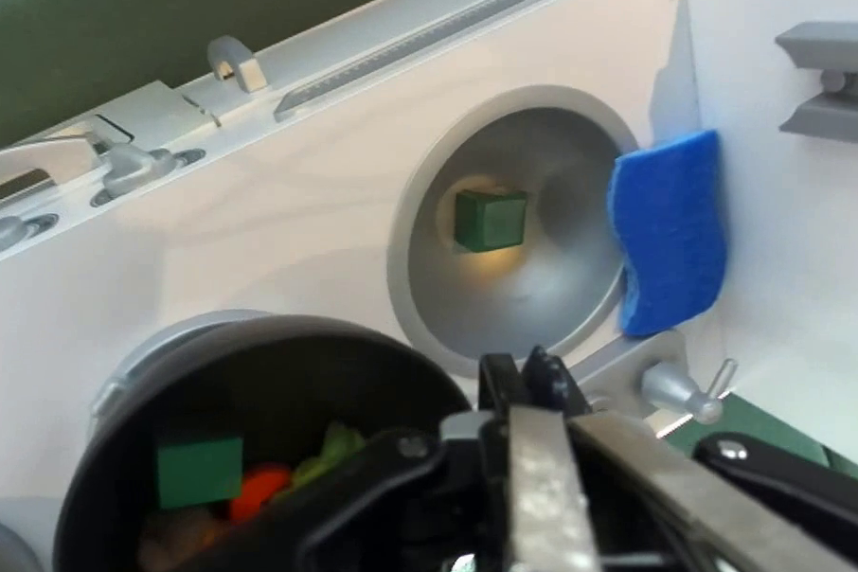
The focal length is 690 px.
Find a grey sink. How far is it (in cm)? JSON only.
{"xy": [519, 293], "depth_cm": 43.4}
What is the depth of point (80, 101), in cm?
64.4
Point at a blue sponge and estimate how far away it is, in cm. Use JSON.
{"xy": [669, 231], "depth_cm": 38.8}
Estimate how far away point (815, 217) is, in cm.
35.5
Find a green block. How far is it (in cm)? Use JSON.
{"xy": [489, 221], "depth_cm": 40.8}
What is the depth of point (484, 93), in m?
0.337
